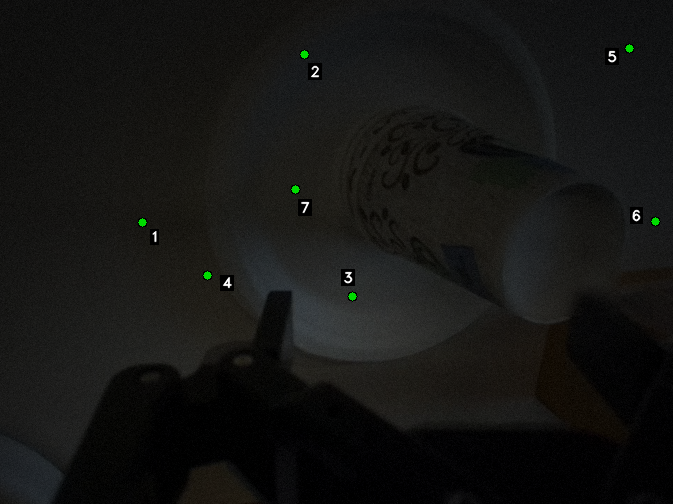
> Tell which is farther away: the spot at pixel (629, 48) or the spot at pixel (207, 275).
The spot at pixel (629, 48)
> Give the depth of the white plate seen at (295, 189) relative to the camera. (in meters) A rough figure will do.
0.30m
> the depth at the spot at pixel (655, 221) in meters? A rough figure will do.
0.41m
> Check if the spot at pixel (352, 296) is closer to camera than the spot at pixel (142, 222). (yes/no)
No
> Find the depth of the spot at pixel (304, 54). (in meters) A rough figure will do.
0.26m
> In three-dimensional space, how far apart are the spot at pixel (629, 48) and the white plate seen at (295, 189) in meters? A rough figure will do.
0.25m
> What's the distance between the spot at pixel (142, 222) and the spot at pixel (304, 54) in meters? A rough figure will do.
0.12m
